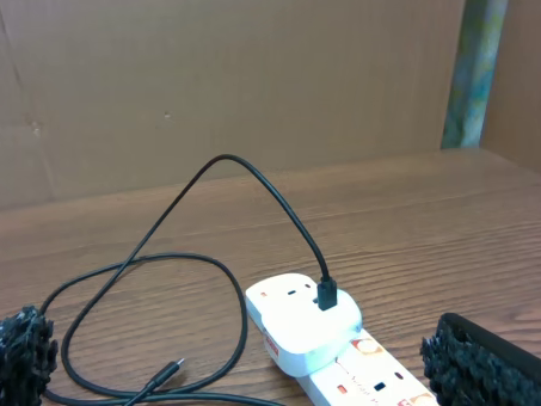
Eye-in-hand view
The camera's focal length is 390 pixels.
left or right to line up w/ the white adapter @ column 307, row 333?
a: right
b: left
a
Depth reading at the white adapter @ column 307, row 333?
a: 15.9 inches
b: 10.4 inches
b
